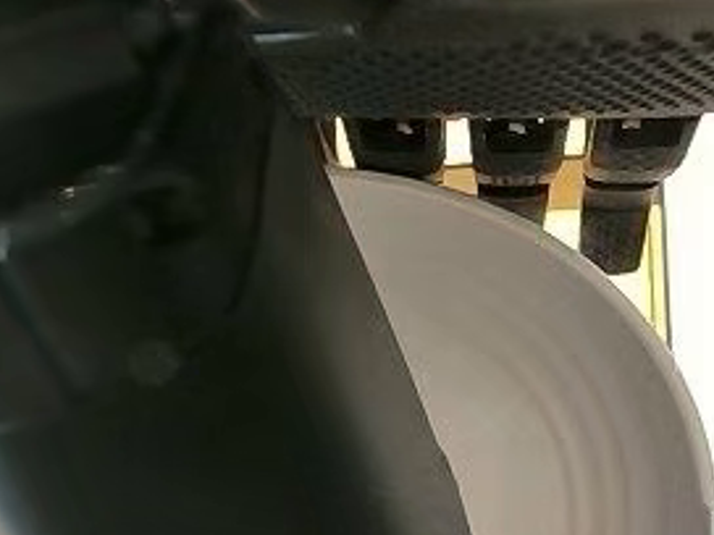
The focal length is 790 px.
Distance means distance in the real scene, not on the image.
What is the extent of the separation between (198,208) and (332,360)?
0.047ft

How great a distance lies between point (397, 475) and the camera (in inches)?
2.50

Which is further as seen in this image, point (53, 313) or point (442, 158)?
point (442, 158)

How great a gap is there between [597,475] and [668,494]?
0.01 meters

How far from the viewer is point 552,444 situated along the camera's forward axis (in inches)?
5.96

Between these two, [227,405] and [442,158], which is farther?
[442,158]

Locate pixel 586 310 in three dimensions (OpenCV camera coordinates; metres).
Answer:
(0.042, 0.008, 0.142)

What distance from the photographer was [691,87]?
0.240 feet

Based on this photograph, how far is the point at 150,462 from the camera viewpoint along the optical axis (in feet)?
0.17

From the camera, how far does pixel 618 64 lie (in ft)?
0.22

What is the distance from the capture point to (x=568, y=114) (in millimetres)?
82

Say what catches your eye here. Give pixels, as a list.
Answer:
- plate (581, 475)

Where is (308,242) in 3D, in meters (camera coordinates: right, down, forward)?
(-0.003, -0.002, 0.058)

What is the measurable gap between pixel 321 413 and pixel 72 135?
2.3 centimetres

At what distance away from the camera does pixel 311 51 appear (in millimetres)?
67

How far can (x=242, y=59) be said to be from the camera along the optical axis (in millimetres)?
58

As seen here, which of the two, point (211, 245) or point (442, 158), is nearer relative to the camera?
point (211, 245)
